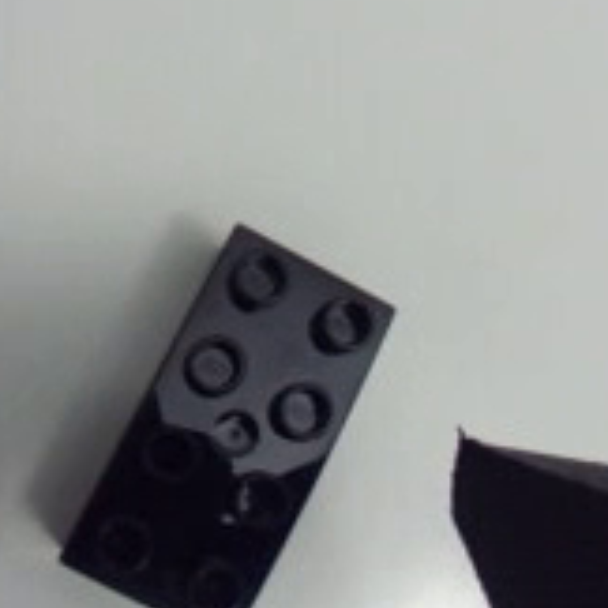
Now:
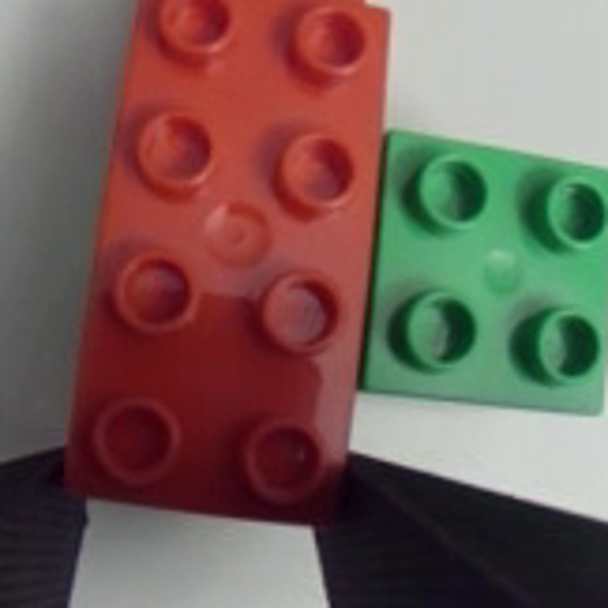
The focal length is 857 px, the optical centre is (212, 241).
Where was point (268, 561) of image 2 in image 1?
out of view
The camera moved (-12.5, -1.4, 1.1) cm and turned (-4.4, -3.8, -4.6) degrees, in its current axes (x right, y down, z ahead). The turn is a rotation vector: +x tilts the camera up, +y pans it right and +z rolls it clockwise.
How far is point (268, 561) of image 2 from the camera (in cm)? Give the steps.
Match in image 1: out of view, so can't triangulate
Estimated depth: about 12.9 cm
